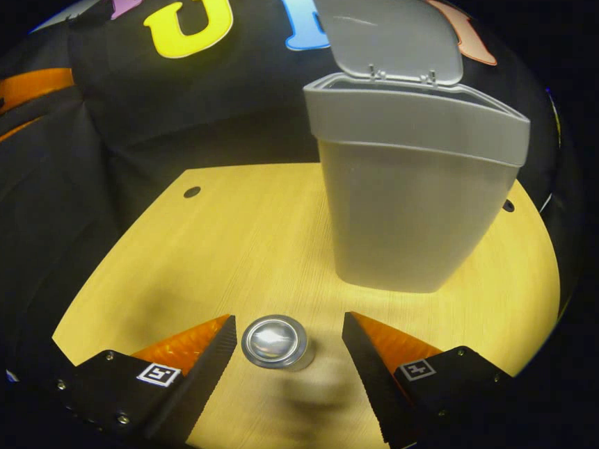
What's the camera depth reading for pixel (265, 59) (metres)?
0.365 metres
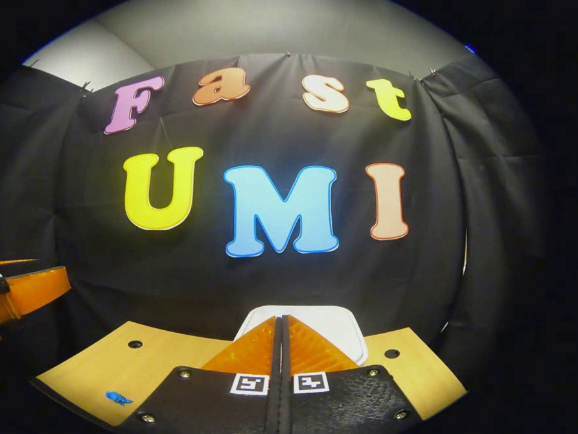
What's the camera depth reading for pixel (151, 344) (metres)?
0.407 metres
